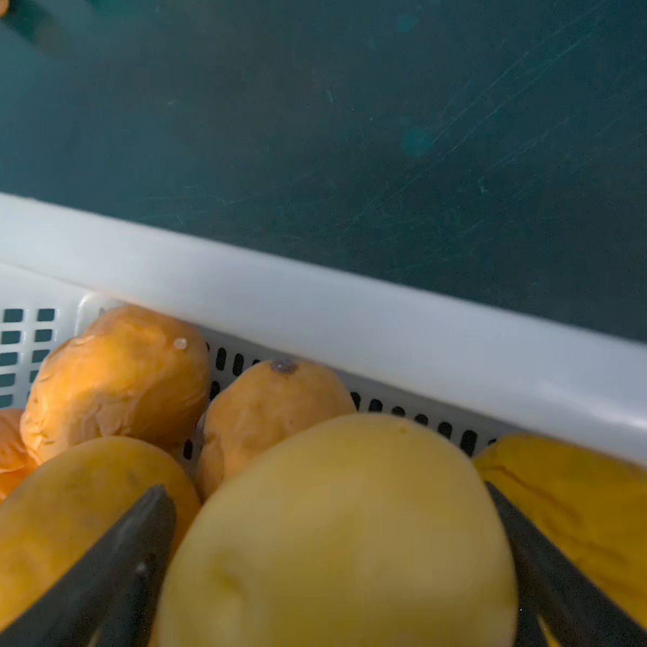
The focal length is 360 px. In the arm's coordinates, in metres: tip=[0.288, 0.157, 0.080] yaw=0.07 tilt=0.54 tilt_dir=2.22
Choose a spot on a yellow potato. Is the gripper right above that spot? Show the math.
Yellow potato: pixel (342, 531)
Spot straight below the gripper: (313, 513)
Offset right in the image ≈ 0.014 m
Offset up in the image ≈ 0.014 m, ignoring height (the point only appears below the landing spot because of the viewpoint)
Image right, in the arm's axes = (cos(yaw), sin(yaw)) = (cos(0.07), sin(0.07)) = (0.998, 0.070)
Image up, in the arm's axes = (-sin(yaw), cos(yaw)) = (-0.070, 0.998)
Move = offset right × image right + offset up × image up = 0.014 × (0.998, 0.070) + 0.014 × (-0.070, 0.998) = (0.013, 0.015) m
Goal = tip + move = (0.288, 0.157) + (0.013, 0.015) = (0.301, 0.172) m
Distance to move = √(0.013² + 0.015²) = 0.01985 m
Lined up (within 0.02 m)? 0.01985 < 0.02, so yes
